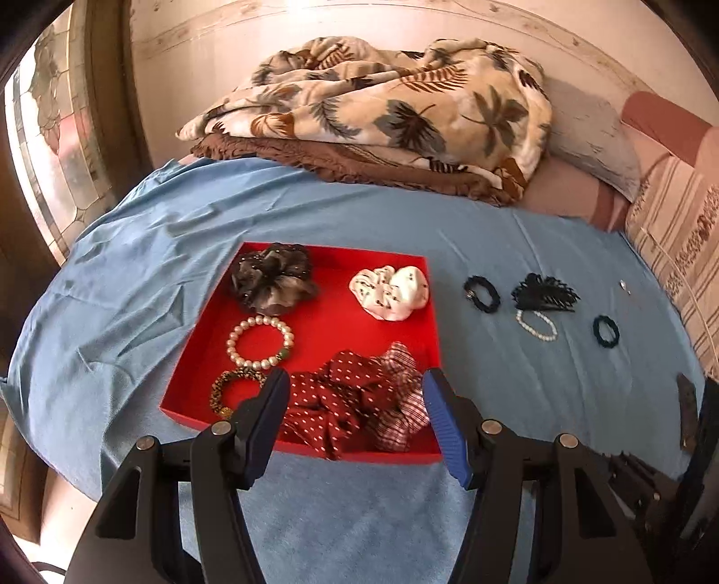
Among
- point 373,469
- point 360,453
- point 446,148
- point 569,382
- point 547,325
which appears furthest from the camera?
point 446,148

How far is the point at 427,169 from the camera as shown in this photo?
512 mm

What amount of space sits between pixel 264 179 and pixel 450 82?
443 mm

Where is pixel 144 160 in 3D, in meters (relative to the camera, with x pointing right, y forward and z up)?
(-0.888, 0.780, 0.586)

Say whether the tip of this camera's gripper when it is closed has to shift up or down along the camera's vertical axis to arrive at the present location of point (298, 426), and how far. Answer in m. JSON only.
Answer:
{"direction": "down", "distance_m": 0.057}

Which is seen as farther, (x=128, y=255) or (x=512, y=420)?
(x=128, y=255)

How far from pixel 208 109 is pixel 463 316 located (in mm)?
848

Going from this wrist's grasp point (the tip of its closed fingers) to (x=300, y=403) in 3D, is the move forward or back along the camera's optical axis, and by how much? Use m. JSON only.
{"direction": "forward", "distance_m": 0.064}

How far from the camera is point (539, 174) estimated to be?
0.499 metres

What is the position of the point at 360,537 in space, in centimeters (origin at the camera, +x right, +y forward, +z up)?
(0.2, 15.4, -18.1)

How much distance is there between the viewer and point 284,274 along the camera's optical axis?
0.294 meters

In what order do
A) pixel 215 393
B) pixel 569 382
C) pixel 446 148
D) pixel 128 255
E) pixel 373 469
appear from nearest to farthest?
pixel 373 469 → pixel 215 393 → pixel 569 382 → pixel 128 255 → pixel 446 148

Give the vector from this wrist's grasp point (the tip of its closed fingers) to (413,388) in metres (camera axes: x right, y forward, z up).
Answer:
(0.045, 0.080, -0.035)

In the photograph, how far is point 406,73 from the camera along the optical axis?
46.1cm

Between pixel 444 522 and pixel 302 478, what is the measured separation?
0.398 feet

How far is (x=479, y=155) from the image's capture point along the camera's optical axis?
0.481 meters

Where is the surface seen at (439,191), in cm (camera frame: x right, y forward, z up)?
(17.7, 54.6, 23.7)

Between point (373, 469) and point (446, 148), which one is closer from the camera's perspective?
point (373, 469)

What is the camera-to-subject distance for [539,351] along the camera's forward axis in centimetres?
28.3

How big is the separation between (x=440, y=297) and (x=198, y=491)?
0.326 m

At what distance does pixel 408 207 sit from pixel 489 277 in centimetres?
20.5

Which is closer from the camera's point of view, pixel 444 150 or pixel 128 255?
pixel 128 255

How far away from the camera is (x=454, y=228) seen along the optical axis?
0.445 meters

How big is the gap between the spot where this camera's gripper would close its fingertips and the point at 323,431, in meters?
0.071

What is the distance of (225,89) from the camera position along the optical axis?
682 millimetres

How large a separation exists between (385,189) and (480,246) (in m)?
0.233

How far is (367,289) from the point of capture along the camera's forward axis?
0.949 ft
